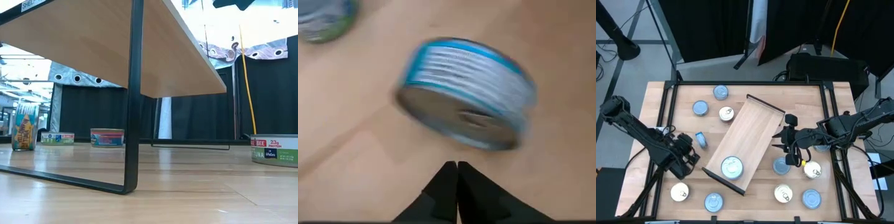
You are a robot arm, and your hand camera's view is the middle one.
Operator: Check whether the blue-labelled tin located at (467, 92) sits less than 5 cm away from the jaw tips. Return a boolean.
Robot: True
